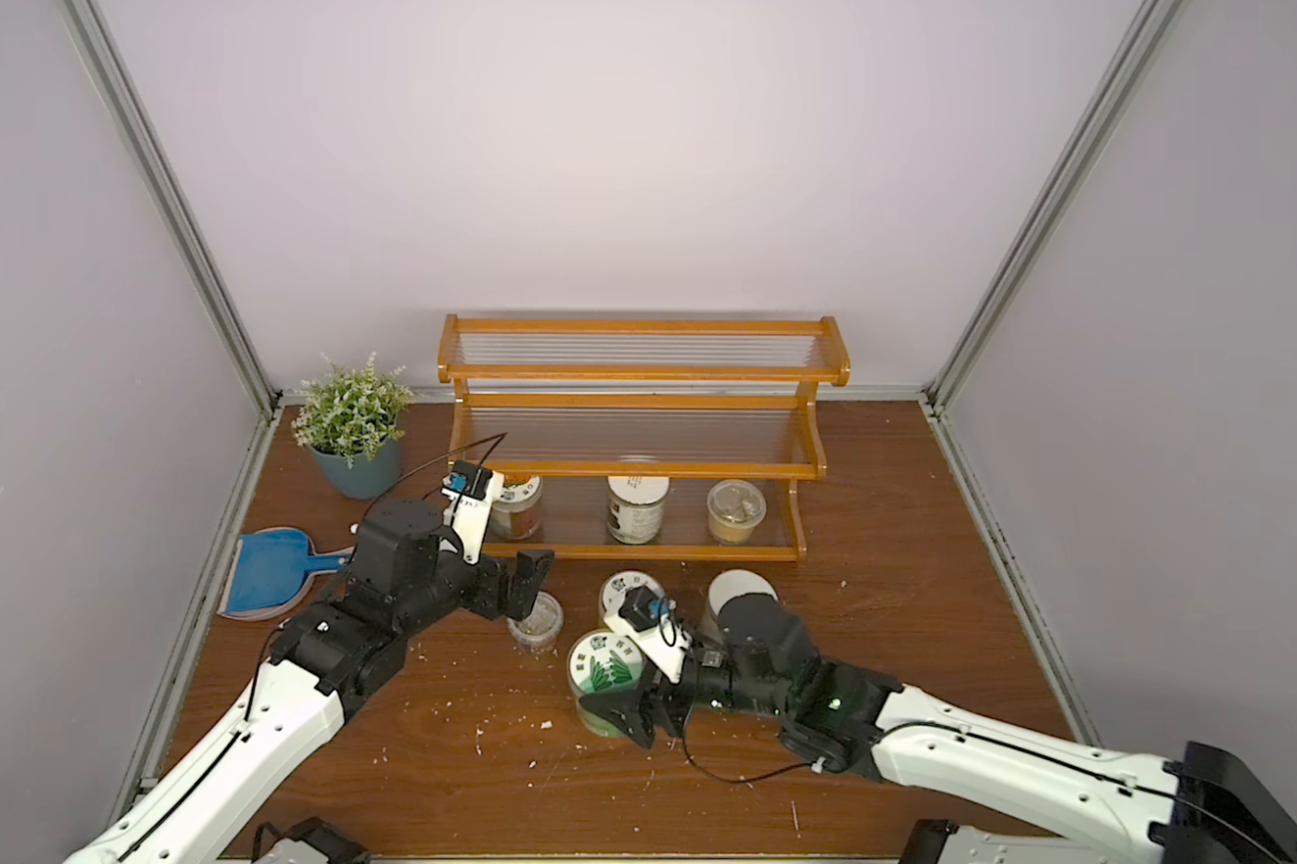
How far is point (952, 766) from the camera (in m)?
0.516
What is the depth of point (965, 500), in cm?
112.9
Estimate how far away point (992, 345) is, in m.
1.143
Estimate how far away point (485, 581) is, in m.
0.677
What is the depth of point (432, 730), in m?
0.877
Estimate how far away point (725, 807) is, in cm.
81.4
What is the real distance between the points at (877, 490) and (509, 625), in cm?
62.3
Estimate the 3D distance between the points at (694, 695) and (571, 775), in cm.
27.4
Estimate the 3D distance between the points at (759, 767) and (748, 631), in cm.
34.5
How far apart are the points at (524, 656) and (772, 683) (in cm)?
40.4
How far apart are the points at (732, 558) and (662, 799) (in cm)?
34.2
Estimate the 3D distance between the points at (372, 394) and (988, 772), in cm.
80.8
